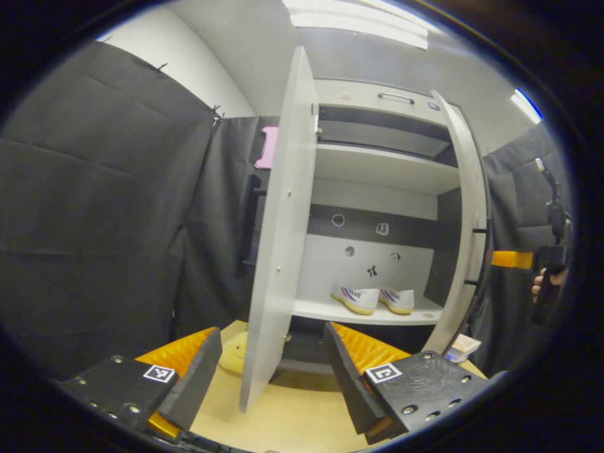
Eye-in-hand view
1. the depth at the shoe cabinet at column 380, row 188, in centimetres? Return JSON.
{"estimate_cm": 73.5}
2. need distance the shoe cabinet at column 380, row 188 to pixel column 297, row 158
I need it in centimetres. Return JSON.
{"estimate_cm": 56.0}
3. Is pixel column 123, row 284 more remote from the camera than pixel column 231, row 258? Return JSON.
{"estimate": false}
4. How far off is pixel column 123, row 284 from pixel column 279, row 195, in centimetres? Return JSON.
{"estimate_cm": 90.9}
5. From where this photo was taken, how far away is pixel column 290, row 95, in centimetres? Return JSON.
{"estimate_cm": 22.6}
